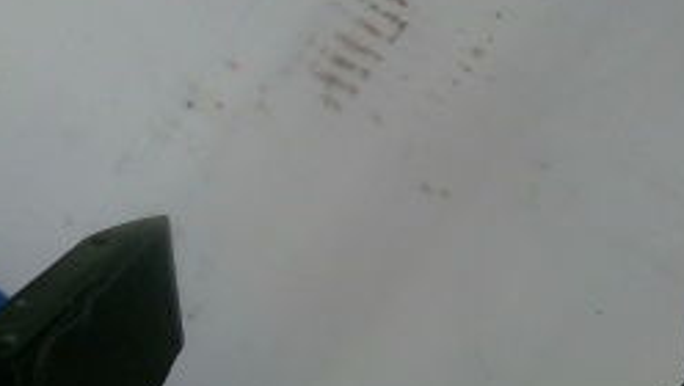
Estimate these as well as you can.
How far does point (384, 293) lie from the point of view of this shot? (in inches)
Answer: 12.3 in
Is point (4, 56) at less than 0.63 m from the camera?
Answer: yes
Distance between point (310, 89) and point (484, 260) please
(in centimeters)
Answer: 13.0 cm
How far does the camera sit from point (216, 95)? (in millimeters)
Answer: 333 mm
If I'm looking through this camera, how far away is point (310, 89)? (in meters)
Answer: 0.326 m
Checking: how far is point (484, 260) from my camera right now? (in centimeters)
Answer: 30.6 cm
